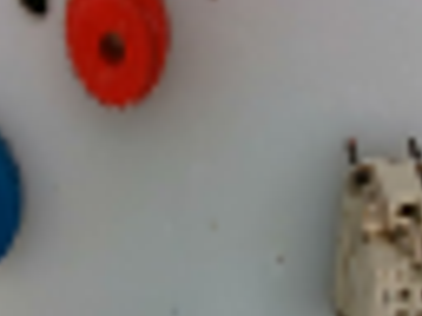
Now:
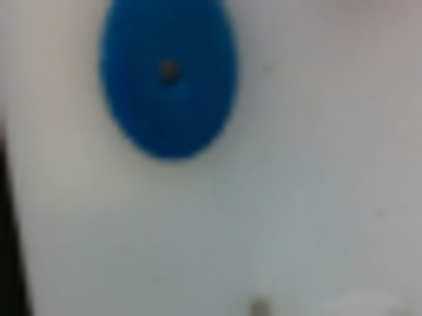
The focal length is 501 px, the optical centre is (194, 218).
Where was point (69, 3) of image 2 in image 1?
out of view
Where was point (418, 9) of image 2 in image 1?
out of view
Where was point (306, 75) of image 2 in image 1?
out of view
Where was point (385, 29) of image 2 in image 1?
out of view
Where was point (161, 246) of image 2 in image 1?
[224, 124]
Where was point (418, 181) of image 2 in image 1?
out of view
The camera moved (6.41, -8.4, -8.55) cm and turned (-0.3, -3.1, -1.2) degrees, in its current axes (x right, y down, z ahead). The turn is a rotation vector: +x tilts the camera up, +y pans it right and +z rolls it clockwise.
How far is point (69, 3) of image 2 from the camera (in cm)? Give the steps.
Match in image 1: out of view, so can't triangulate
Depth: about 35.2 cm
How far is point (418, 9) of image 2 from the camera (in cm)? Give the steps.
Match in image 1: out of view, so can't triangulate
Depth: about 32.2 cm
